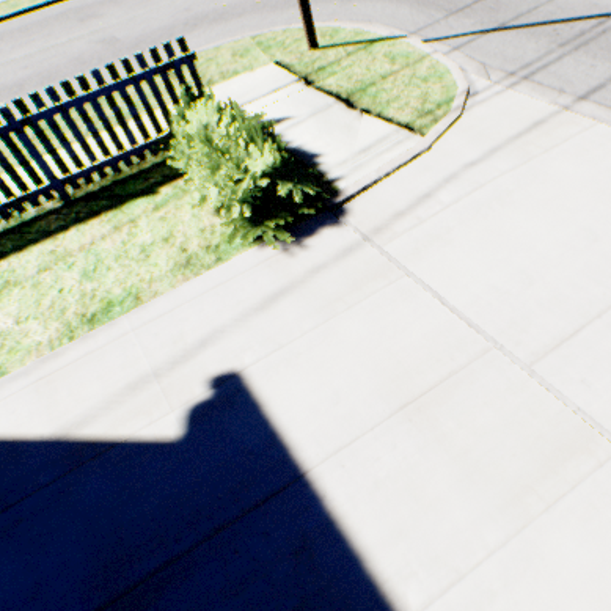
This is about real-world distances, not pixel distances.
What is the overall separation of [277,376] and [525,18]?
8.13 metres

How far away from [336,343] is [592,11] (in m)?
7.88

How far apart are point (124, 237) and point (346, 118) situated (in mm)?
3394

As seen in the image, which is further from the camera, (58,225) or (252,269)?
(58,225)

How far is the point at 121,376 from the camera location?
4.91 meters

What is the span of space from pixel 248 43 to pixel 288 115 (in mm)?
3594

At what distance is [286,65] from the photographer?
936cm

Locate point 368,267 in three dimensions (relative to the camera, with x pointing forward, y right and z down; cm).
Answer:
(514, 66, -36)

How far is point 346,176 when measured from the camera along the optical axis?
6.33 m

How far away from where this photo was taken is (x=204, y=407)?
14.3 ft

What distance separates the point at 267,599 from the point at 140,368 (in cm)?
257

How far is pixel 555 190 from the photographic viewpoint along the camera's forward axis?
5.19 meters

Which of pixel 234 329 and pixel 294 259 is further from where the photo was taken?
pixel 294 259

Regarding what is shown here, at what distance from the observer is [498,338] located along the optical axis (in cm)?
406

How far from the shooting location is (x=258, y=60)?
9819 millimetres

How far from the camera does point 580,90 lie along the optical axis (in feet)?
21.7

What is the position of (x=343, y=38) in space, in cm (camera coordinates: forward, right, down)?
(969, 76, -476)

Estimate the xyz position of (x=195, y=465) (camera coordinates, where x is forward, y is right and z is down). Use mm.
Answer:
(3967, -839, 1269)

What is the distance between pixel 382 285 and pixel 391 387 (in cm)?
125

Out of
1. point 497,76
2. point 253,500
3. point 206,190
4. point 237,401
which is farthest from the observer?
point 497,76

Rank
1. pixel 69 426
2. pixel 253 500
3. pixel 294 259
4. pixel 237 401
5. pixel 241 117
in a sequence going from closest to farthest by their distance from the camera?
pixel 253 500 → pixel 237 401 → pixel 69 426 → pixel 294 259 → pixel 241 117

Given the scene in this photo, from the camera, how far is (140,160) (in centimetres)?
794

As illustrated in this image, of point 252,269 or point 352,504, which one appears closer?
point 352,504
